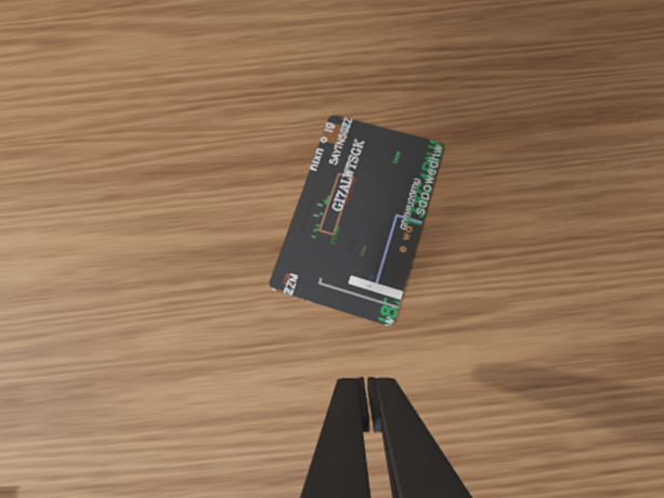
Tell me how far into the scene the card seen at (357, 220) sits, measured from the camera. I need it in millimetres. 185
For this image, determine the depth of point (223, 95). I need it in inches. 8.1
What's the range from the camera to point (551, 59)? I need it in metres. 0.205
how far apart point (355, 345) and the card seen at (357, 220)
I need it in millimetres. 53
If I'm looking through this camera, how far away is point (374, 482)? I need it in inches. 6.2
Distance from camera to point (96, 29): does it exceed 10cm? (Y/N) Y
